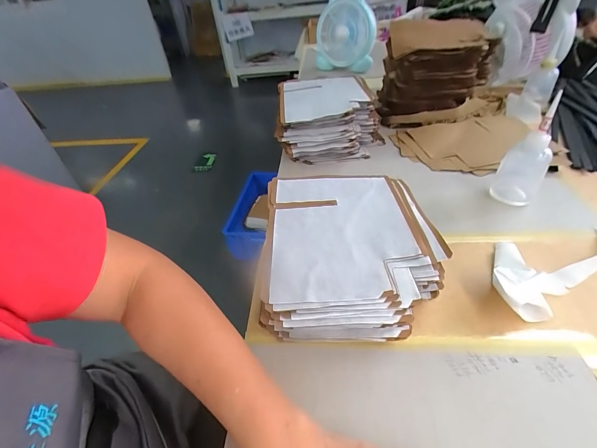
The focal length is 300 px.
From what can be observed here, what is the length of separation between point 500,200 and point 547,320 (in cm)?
23.2

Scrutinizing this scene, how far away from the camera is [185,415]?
0.361 metres

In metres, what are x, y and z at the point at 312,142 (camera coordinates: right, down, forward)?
(0.030, -0.166, 0.600)

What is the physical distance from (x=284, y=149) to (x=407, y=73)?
33.2 centimetres

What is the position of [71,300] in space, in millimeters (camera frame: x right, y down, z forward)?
(-175, 59, 227)

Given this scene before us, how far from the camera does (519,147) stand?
0.463 meters

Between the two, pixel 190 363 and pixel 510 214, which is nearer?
pixel 190 363

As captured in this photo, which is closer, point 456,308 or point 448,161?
point 456,308

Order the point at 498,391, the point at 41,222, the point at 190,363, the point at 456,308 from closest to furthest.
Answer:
the point at 41,222 < the point at 190,363 < the point at 498,391 < the point at 456,308

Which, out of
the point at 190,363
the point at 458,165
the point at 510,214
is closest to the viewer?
the point at 190,363

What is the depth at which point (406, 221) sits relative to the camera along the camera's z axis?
0.395m

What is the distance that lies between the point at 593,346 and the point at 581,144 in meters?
0.471

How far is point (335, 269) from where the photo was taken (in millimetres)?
346

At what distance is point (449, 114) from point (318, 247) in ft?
1.830

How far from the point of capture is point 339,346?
1.108 feet

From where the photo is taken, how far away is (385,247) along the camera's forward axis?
14.28 inches

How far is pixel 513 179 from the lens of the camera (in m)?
0.492

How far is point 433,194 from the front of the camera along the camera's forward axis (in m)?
0.539

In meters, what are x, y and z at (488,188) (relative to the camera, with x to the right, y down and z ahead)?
(0.344, -0.064, 0.534)

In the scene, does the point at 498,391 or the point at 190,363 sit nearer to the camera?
the point at 190,363

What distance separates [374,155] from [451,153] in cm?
16.3

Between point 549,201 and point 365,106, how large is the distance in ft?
1.211

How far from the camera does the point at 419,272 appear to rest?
1.113 feet
